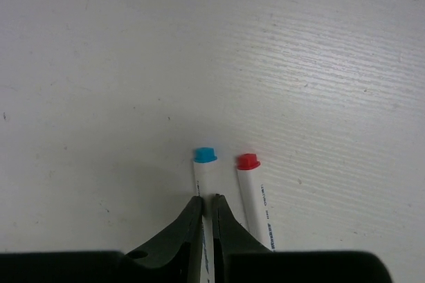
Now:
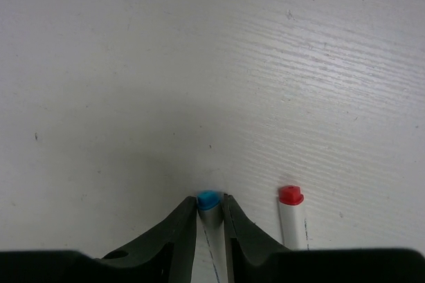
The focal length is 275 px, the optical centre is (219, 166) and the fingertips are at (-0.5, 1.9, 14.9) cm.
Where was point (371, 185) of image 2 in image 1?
[326, 150]
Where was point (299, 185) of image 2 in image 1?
[255, 152]
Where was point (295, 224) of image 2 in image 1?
[252, 189]
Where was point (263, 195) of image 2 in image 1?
[221, 164]
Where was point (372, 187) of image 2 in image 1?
[328, 153]
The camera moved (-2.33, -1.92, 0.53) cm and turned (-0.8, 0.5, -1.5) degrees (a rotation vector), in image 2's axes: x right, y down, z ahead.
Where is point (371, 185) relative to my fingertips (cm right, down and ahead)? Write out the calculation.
Same point in image 1: (326, 150)
Lens distortion: small
Without the rotation = (326, 150) rotated by (0.8, -0.5, 1.5) degrees = (324, 149)
Shift in x = 324 - 371 = -47 px
Pixels from centre = 324 - 219 = 105 px
Depth = (focal length × move right - pixels from centre × move ahead) / shift = (275 × (-2.33) - 105 × 0.53) / (-47) = (-640.75 - 55.65) / (-47) = -696.4 / (-47) = 14.8 cm
Right of the camera = (x - centre x) × depth / focal length = (371 - 219) × 14.8 / 275 = 8.2 cm
Down from the camera = (y - centre y) × depth / focal length = (185 - 166) × 14.8 / 275 = 1.0 cm
Offset = (right, down, depth) - fingertips = (8.2, 1.0, 14.8) - (-0.5, 1.9, 14.9) = (8.7, -0.9, -0.1) cm
If I closed now, would that point be between the fingertips? no
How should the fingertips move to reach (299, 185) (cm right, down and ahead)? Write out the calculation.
Same point in image 1: (255, 152)
Lens distortion: small
Without the rotation = (255, 152) rotated by (0.8, -0.5, 1.5) degrees = (253, 149)
Shift in x = 253 - 299 = -46 px
Pixels from centre = 253 - 219 = 34 px
Depth = (focal length × move right - pixels from centre × move ahead) / shift = (275 × (-2.33) - 34 × 0.53) / (-46) = (-640.75 - 18.02) / (-46) = -658.77 / (-46) = 14.3 cm
Right of the camera = (x - centre x) × depth / focal length = (299 - 219) × 14.3 / 275 = 4.2 cm
Down from the camera = (y - centre y) × depth / focal length = (185 - 166) × 14.3 / 275 = 1.0 cm
Offset = (right, down, depth) - fingertips = (4.2, 1.0, 14.3) - (-0.5, 1.9, 14.9) = (4.7, -0.9, -0.6) cm
If I closed now, would that point be between the fingertips? maybe
